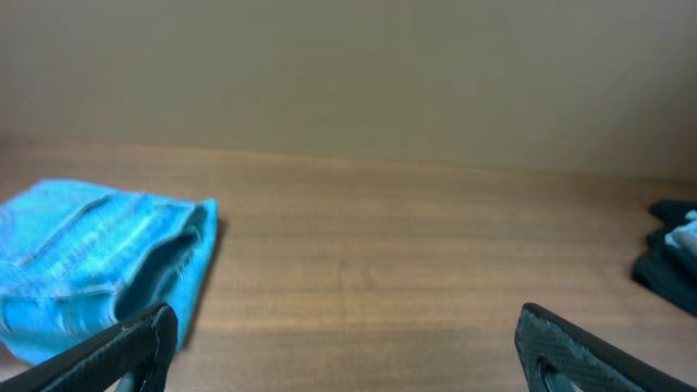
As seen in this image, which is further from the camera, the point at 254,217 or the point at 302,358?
the point at 254,217

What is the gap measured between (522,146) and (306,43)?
1.542ft

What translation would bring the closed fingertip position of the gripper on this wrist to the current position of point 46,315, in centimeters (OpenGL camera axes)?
(-23.3, -5.8, -17.5)

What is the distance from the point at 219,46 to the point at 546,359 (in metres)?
0.590

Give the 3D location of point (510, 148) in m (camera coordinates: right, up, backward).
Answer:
(0.327, 0.098, -0.716)

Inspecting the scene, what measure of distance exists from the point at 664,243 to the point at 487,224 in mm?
284

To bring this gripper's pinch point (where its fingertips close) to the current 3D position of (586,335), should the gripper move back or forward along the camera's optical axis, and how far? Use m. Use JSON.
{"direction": "back", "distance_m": 0.022}

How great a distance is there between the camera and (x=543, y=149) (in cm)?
72.8

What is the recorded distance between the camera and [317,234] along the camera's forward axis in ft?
1.585

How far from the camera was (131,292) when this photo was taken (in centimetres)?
29.3

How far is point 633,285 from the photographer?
1.585 ft

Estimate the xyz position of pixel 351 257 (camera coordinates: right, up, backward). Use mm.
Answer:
(2, -78, -453)

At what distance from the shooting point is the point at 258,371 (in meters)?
0.315

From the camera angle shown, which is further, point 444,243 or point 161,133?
point 161,133

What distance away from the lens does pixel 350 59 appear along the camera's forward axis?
22.77 inches

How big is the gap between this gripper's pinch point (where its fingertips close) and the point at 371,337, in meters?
0.288

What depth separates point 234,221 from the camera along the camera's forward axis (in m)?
0.481

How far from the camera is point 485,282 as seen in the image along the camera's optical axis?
0.449 meters

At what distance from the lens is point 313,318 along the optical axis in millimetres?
370

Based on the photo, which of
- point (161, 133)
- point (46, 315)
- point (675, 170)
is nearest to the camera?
point (46, 315)

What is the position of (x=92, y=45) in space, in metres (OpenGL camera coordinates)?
(-0.385, 0.227, -0.522)

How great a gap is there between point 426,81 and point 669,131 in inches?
22.04

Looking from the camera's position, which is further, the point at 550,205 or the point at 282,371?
the point at 550,205

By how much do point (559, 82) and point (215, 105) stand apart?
0.618m

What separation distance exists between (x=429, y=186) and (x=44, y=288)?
530mm

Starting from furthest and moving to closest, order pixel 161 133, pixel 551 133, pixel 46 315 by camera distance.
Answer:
pixel 551 133 → pixel 161 133 → pixel 46 315

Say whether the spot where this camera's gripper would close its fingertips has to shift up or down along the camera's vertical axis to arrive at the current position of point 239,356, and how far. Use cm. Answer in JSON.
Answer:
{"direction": "down", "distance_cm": 11.4}
